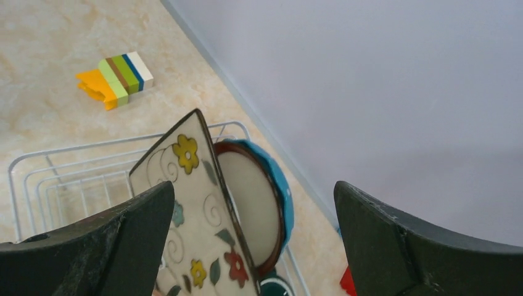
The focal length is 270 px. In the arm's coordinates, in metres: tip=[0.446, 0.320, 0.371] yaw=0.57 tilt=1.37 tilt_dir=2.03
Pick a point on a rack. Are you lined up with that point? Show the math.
Rack: at (68, 181)
Spot straight below the gripper: (153, 249)
Offset right in the picture ≈ -0.141 m
Offset up in the picture ≈ 0.089 m
Picture right, in the arm's axes = (cos(yaw), sin(yaw)) = (cos(0.57), sin(0.57)) = (0.842, 0.540)
Picture up, in the arm's axes = (-sin(yaw), cos(yaw)) = (-0.540, 0.842)
Move = offset right · picture right + offset up · picture up = -0.141 · (0.842, 0.540) + 0.089 · (-0.540, 0.842) = (-0.167, -0.001) m
New position = tip + move = (0.446, 0.320) + (-0.167, -0.001) = (0.279, 0.319) m
Length of the move = √((-0.167)² + (-0.001)²) = 0.167 m
Lined up (within 0.02 m)? 0.167 ≥ 0.02, so no
